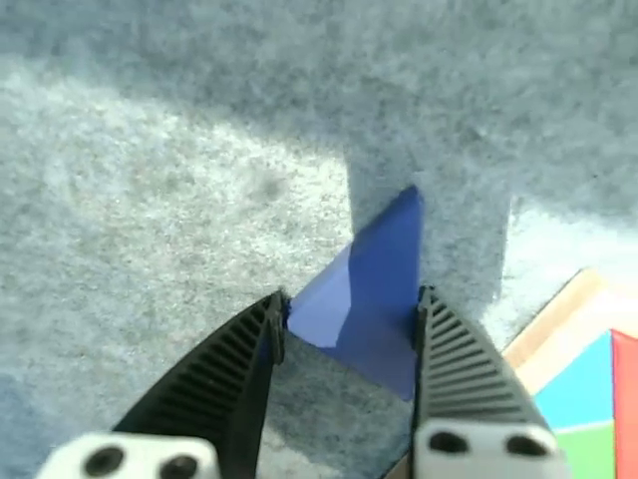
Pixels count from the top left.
Q: what is distance between the surface at (x=468, y=158) and the dark blue triangle at pixel (x=368, y=295)
Report lengths in centimetres.
A: 3.9
Q: please estimate depth for the dark blue triangle at pixel (x=368, y=295)
Report lengths in centimetres.
A: 10.9
Q: From this vantage point, how far off is the surface at (x=577, y=104)? Report lengths in centimetres.
A: 9.2
Q: What is the depth value of the surface at (x=481, y=269)? Report lengths in centimetres.
A: 11.3
Q: Is the separation between the surface at (x=318, y=385) and the camera under 10 cm? (yes/no)
A: no
Q: Now find how far the surface at (x=481, y=269) is from the surface at (x=260, y=231). Report lengths in centimetres.
A: 5.6
Q: depth of the surface at (x=468, y=158)
Report lengths in centimetres.
A: 9.9
